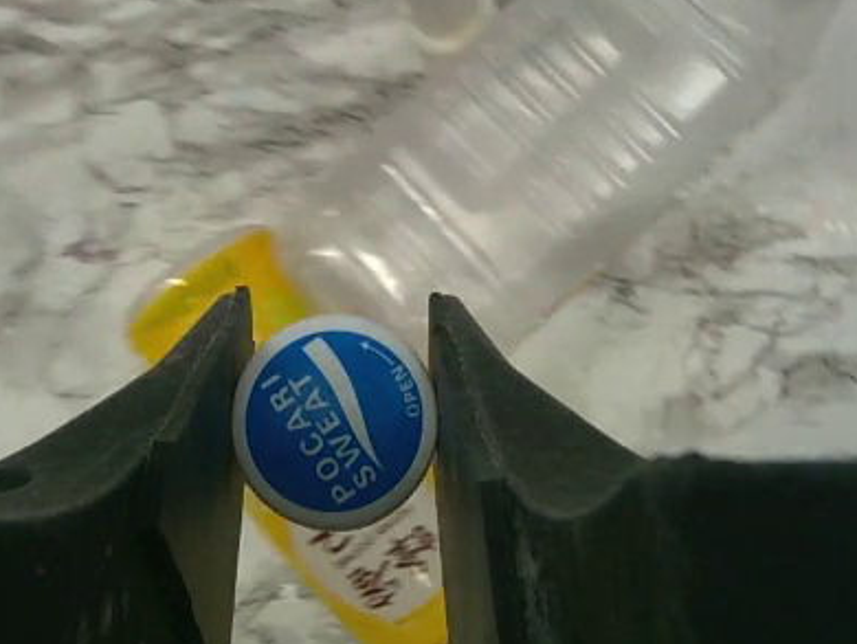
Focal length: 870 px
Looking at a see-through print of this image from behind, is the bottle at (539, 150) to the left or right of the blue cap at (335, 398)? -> left
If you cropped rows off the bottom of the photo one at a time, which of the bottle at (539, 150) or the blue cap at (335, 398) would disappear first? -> the blue cap
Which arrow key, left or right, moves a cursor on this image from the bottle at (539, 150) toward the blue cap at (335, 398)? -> left
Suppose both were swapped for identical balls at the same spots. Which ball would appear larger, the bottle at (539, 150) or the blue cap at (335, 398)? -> the blue cap
